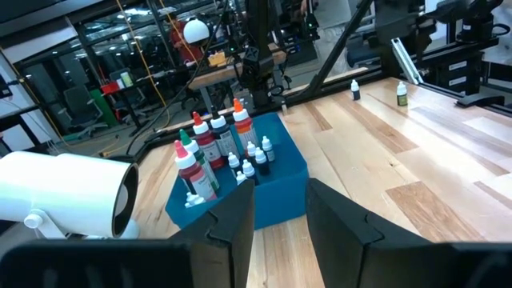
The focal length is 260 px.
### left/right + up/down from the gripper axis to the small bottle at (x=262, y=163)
Left 0.5 cm, down 12.4 cm

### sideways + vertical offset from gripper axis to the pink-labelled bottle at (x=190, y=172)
Left 10.7 cm, down 10.6 cm

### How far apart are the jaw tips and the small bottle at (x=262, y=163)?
33.4 cm

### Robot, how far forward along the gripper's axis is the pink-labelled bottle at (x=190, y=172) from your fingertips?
23.8 cm

